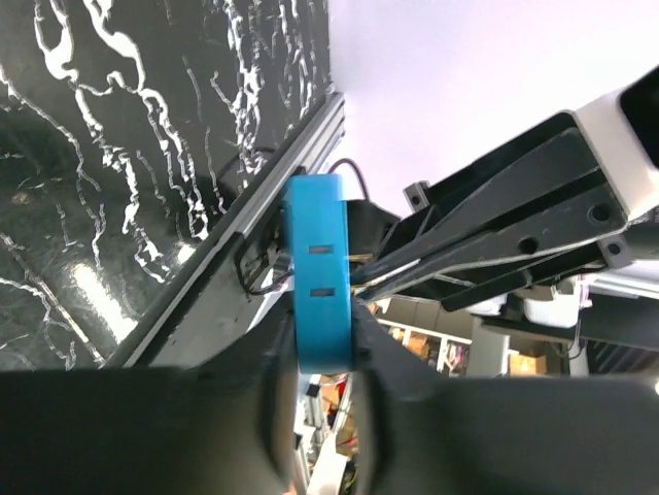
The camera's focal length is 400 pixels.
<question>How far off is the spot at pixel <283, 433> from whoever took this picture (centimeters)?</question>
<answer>8.6 cm</answer>
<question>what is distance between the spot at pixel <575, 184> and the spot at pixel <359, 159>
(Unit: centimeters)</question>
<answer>64.4 cm</answer>
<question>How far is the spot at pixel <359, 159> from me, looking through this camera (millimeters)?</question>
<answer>797 mm</answer>
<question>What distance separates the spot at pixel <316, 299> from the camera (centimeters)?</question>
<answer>11.5 cm</answer>
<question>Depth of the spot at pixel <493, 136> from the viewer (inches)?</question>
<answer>26.2 in</answer>
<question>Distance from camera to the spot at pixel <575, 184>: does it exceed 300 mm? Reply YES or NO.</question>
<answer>NO</answer>
